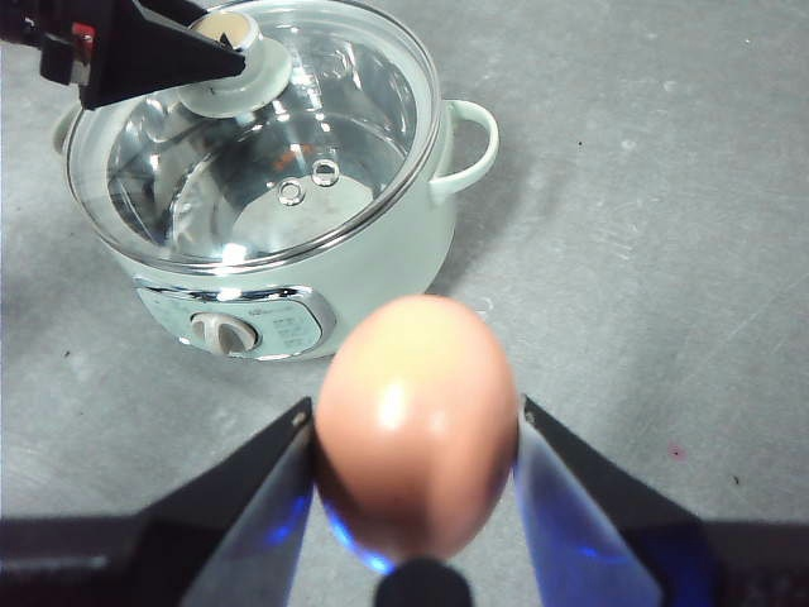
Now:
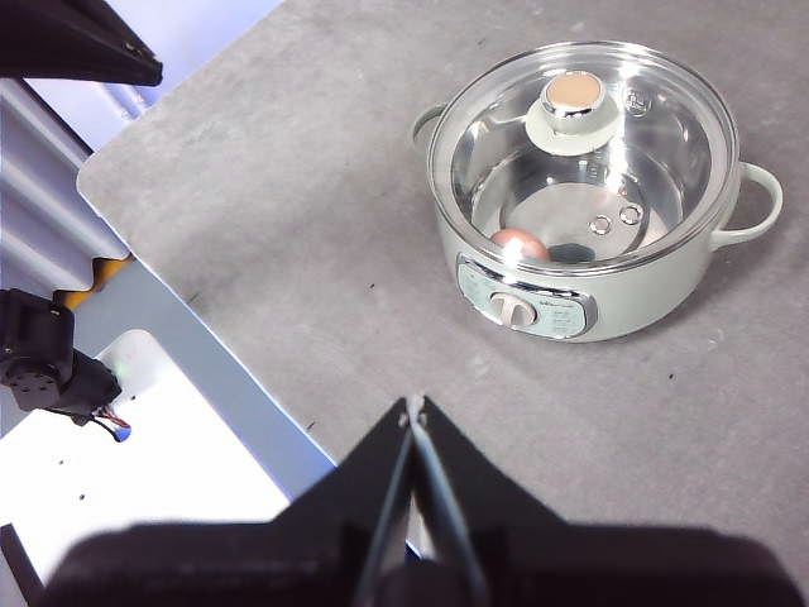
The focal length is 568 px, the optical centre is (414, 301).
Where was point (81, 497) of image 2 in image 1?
out of view
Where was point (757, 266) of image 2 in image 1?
[509, 220]
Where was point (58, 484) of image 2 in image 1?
out of view
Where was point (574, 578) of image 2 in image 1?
on the gripper
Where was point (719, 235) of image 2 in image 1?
[441, 183]
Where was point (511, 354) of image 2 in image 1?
[262, 392]
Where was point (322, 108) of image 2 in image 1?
out of view
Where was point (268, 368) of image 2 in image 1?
out of view
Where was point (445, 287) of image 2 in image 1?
[166, 331]
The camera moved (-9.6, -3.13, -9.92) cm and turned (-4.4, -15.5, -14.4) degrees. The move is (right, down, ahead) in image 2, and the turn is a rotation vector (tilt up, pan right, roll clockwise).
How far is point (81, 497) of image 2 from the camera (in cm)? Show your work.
Match in image 1: out of view, so can't triangulate
Estimated depth ≈ 55.5 cm
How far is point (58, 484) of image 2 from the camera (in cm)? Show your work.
Match in image 1: out of view, so can't triangulate
Estimated depth ≈ 56.5 cm
